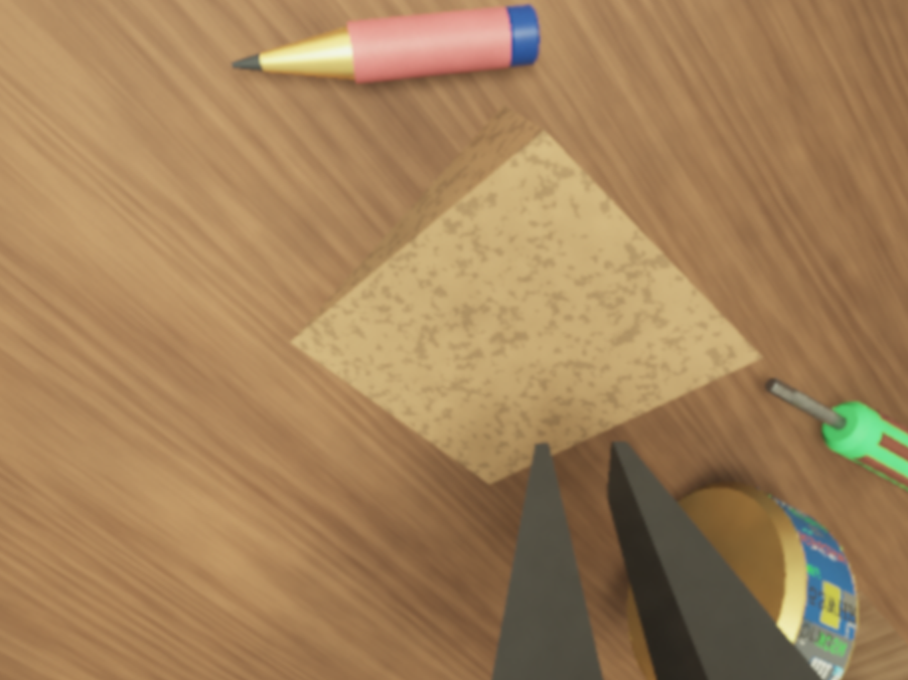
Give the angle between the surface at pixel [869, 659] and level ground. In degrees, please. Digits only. 90
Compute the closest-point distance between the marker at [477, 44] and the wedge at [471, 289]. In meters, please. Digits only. 0.01
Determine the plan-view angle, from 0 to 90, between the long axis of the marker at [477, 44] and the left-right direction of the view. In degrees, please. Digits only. 5
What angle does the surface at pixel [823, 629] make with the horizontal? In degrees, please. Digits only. 34
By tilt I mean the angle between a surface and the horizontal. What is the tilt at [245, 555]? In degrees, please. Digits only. 0
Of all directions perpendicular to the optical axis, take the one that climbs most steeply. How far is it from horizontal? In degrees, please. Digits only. 26
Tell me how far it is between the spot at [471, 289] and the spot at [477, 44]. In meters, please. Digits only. 0.07
